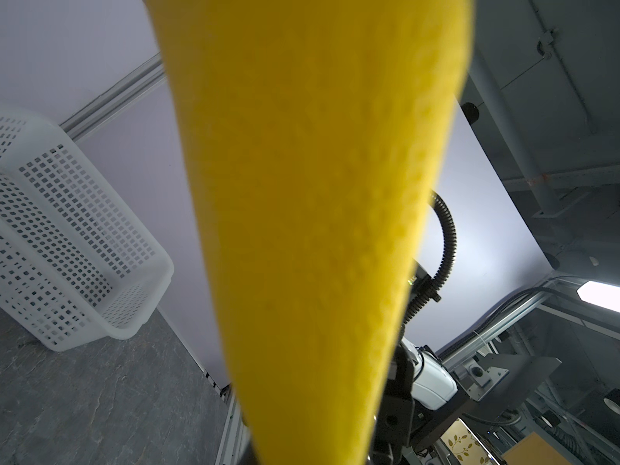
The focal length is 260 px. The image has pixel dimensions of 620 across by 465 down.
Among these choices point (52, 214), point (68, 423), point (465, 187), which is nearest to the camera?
point (68, 423)

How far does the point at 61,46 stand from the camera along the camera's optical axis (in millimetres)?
438

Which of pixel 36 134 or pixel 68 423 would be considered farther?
pixel 36 134

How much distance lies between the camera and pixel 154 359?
0.499 m

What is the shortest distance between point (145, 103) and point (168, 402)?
62.4 cm

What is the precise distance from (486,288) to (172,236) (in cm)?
86.9

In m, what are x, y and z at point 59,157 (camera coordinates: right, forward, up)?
(-0.460, 0.452, 0.129)

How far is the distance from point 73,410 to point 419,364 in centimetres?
46.0

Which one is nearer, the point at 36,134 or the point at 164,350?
the point at 36,134

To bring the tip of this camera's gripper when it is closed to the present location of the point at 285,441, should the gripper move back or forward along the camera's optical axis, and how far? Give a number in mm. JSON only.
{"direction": "back", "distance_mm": 34}

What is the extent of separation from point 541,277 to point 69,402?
42.30 inches

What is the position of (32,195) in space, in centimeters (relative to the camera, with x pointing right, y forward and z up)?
(-50.0, 44.3, 6.3)

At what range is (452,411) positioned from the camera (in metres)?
0.421

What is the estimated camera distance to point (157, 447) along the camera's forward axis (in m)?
0.406

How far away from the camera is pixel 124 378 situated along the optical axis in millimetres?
418

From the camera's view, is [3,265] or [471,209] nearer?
[3,265]

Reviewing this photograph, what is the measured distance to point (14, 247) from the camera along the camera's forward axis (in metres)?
0.276

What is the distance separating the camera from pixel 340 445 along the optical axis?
0.066m

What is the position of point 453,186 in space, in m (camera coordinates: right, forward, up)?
(0.385, 0.722, 0.115)

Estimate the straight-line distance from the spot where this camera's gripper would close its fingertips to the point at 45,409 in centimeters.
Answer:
40.4

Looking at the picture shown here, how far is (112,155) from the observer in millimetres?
621

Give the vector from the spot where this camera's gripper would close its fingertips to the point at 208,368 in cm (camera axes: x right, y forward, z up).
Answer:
(-26.8, 59.5, -29.1)

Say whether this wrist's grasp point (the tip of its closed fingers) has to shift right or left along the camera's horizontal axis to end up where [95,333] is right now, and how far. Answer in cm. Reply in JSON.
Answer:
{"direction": "left", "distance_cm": 27.0}

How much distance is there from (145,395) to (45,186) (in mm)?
394

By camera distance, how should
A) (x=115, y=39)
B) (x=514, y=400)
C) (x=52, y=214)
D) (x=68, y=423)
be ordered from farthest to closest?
(x=514, y=400), (x=115, y=39), (x=52, y=214), (x=68, y=423)

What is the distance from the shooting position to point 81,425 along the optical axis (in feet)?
1.069

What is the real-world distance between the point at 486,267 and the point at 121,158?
1005 mm
